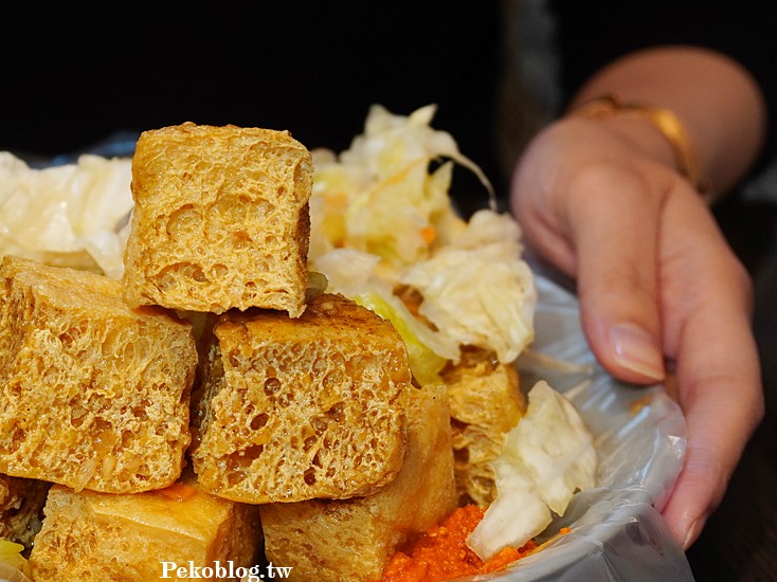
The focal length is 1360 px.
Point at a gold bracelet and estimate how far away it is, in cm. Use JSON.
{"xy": [661, 125], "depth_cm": 41.9}
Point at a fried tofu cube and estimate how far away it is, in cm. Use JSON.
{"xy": [82, 383], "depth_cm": 26.4}
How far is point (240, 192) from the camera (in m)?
0.26
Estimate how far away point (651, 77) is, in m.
0.46
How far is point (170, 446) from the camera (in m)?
0.27
